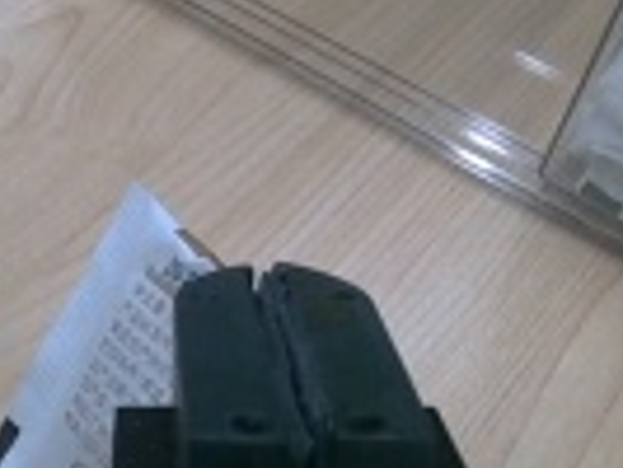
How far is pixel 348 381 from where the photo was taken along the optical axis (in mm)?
88

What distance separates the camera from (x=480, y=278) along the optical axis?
23.0cm

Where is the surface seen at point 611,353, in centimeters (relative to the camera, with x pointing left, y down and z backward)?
(-6.2, 2.5, -22.3)

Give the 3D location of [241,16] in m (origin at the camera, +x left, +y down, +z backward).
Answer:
(0.019, -0.056, -0.265)

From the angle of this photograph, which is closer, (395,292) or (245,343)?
(245,343)

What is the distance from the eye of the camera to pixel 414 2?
0.280m

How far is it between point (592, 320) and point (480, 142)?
0.164 ft

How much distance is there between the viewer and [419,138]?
0.819 feet

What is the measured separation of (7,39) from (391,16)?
10.0 cm

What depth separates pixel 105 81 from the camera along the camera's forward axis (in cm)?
25.2

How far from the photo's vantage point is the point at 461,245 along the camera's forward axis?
9.25 inches

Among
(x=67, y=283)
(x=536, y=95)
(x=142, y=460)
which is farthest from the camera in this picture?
(x=536, y=95)

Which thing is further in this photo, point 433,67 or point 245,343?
point 433,67

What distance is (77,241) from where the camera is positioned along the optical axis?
223 millimetres

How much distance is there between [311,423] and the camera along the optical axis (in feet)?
0.275

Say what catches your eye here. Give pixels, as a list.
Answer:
- small white printed sachet (105, 348)

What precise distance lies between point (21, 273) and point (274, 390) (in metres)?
0.143
